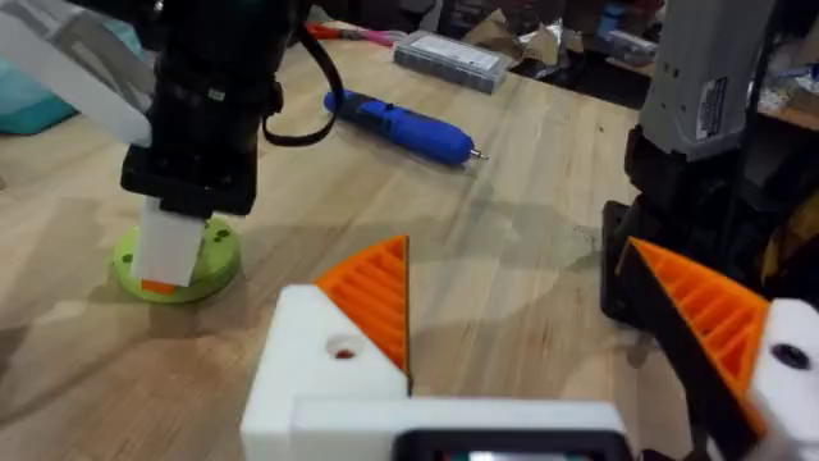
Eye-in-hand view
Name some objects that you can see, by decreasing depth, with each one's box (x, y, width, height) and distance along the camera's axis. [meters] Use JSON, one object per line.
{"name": "red pliers", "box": [306, 23, 93, 24], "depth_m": 0.857}
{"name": "clear plastic case", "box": [394, 31, 119, 62], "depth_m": 0.791}
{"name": "blue electric screwdriver", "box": [324, 91, 164, 74], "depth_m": 0.552}
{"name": "teal bag", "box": [0, 22, 142, 112], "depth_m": 0.463}
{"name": "green round disc", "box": [113, 219, 128, 84], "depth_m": 0.360}

